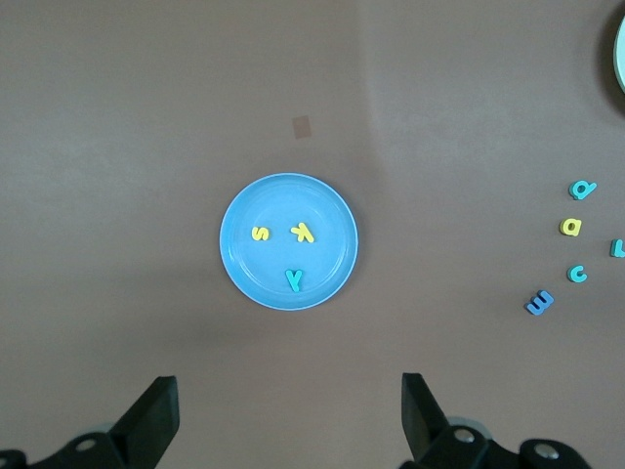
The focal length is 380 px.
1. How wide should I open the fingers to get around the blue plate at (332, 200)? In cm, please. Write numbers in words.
Twenty centimetres.
